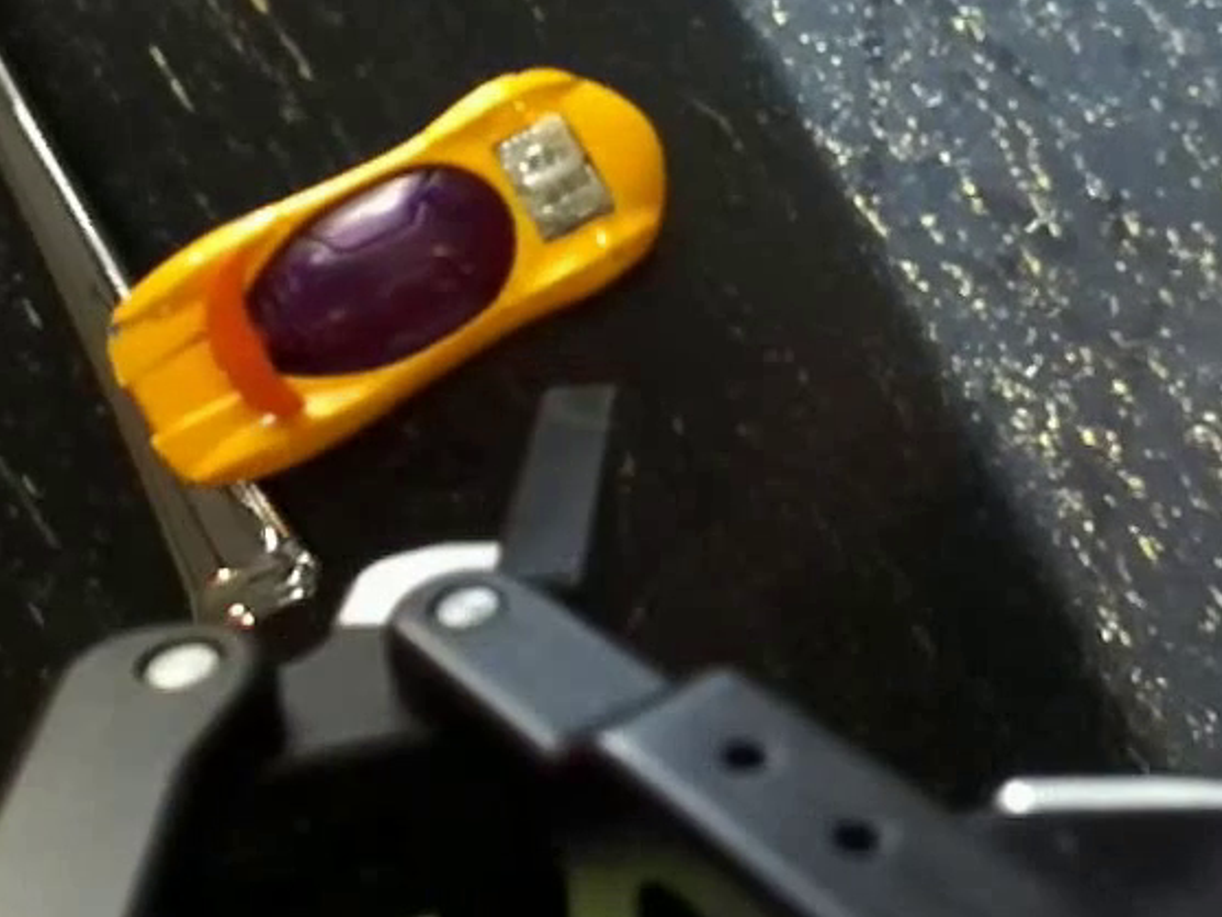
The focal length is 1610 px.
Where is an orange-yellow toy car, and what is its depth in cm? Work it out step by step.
Position in the image: (341, 297)
Edge pixels: (144, 409), (652, 127)
Span in pixels = sqrt((652 - 144)^2 + (409 - 127)^2) = 581 px
Physical span: about 7.3 cm
Depth = focal length * physical span / span in pixels = 1610 * 7.3 / 581 = 20.2 cm
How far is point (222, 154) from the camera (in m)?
0.221
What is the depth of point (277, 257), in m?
0.200
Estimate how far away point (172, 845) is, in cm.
9.1
